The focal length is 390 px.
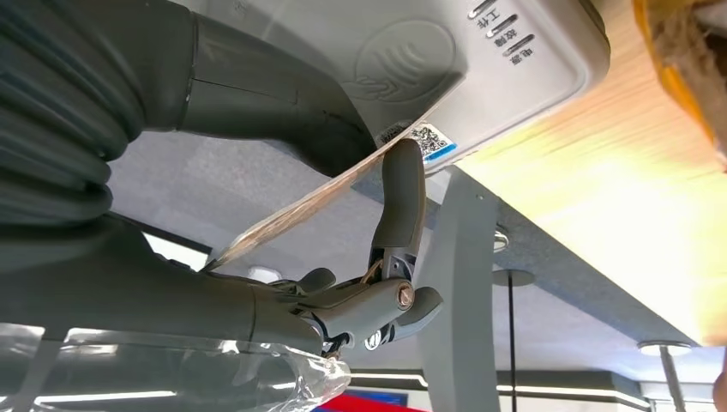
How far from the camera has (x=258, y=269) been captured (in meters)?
2.88

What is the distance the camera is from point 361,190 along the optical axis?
168.8 centimetres
